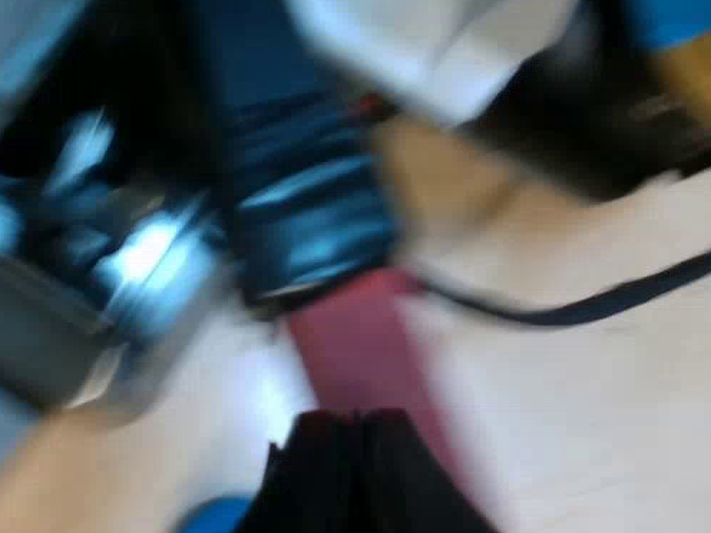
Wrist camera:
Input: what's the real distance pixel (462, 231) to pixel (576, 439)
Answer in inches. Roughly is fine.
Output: Around 4 in, point to point.
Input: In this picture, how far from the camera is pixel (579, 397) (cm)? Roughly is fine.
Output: It's about 34 cm away.
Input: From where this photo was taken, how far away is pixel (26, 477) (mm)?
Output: It's roughly 291 mm from the lens.
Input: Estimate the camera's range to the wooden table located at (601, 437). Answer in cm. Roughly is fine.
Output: 34 cm or so.
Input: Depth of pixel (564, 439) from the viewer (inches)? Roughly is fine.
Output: Looks like 13 in.
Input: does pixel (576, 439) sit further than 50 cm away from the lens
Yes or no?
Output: No.
